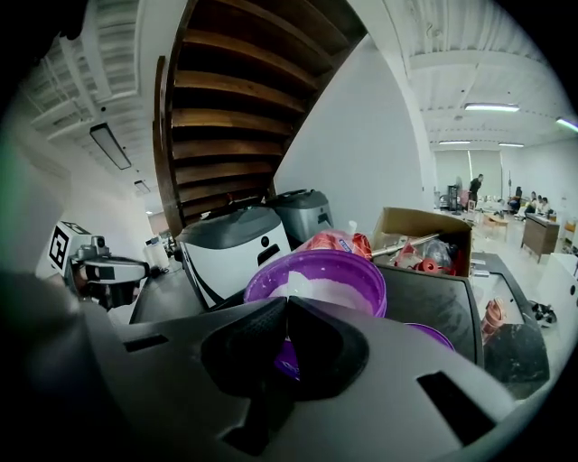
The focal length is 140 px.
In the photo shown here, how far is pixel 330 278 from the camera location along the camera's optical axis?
222mm

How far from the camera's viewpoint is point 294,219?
1.077 meters

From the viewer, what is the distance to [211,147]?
1018mm

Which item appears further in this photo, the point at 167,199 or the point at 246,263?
the point at 167,199

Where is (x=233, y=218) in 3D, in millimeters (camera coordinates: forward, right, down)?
(564, -231, -49)

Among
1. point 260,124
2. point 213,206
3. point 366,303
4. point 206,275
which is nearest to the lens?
point 366,303

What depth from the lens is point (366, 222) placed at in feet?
4.053

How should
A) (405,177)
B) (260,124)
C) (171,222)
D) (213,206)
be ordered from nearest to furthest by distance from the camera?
(405,177)
(260,124)
(171,222)
(213,206)

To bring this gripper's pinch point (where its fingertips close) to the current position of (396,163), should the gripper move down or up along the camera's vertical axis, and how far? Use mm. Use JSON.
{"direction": "up", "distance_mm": 605}

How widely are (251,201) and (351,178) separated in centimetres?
100.5

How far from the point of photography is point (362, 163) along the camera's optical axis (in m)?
1.061

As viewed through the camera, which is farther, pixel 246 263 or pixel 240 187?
pixel 240 187

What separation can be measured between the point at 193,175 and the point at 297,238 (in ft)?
3.847

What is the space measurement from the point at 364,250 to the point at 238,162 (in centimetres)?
157.3

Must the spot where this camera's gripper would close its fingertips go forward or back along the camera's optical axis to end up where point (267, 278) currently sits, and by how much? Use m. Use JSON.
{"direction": "forward", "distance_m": 0.096}

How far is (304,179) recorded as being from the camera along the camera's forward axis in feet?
4.977

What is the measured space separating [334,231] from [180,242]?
0.760m

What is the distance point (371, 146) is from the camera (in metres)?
0.953

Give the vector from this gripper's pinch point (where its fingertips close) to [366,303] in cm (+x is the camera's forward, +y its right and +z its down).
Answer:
(5.3, 11.7, 4.9)

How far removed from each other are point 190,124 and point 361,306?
1288mm

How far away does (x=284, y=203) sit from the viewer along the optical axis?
3.582 feet

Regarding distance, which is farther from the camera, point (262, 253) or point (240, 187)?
point (240, 187)

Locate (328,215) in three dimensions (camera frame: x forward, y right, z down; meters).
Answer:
(1.218, 0.381, -0.138)

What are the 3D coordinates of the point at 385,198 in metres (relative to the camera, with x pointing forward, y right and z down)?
(1.043, 0.876, -0.286)

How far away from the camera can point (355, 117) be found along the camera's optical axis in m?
0.925

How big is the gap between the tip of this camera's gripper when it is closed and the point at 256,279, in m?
0.092

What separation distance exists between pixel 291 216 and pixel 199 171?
1.025 m
